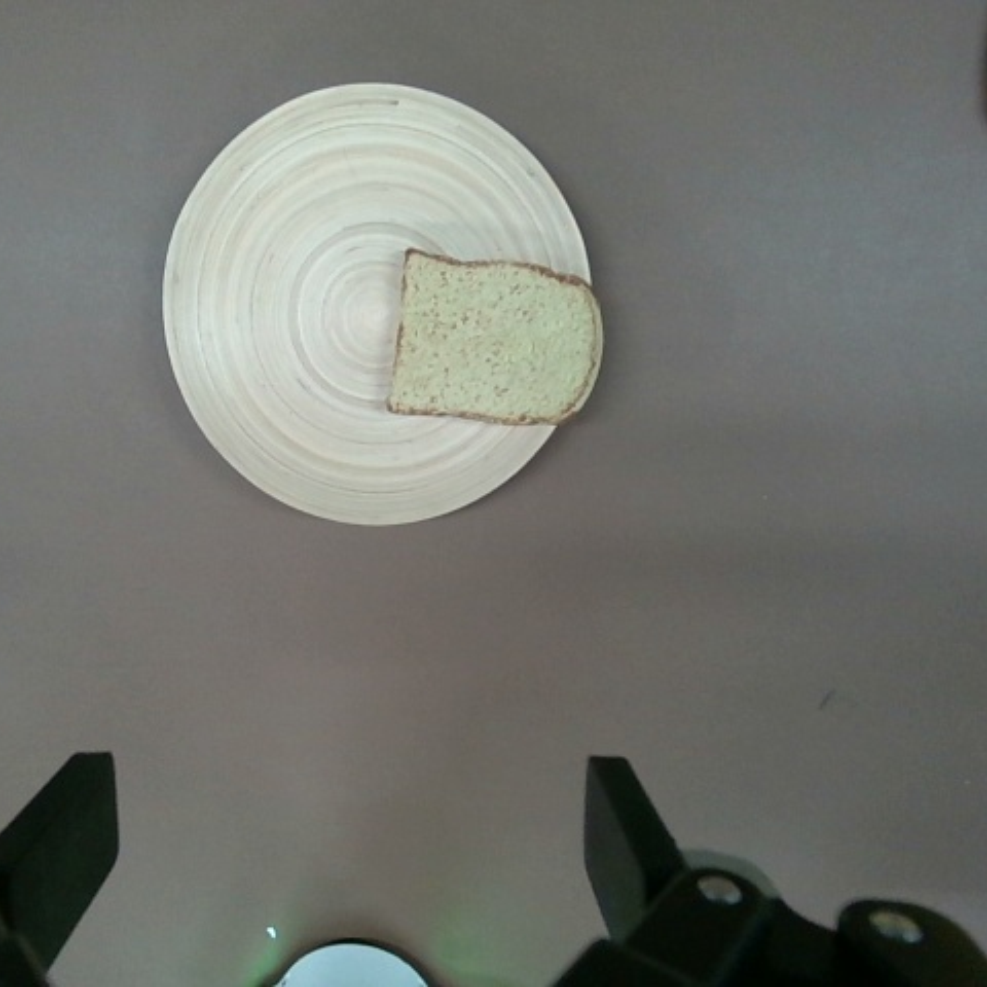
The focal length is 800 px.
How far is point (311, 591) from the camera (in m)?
0.65
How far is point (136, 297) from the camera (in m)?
0.61
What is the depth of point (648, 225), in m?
0.58
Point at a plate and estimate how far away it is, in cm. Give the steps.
Location: (297, 227)
Edges: (318, 514), (421, 90)
Size in pixels = sqrt((421 - 318)**2 + (514 - 90)**2) = 436 px
Physical size ~ 30.4 cm
Depth = focal length * physical size / size in pixels = 800 * 30.4 / 436 = 55.8 cm
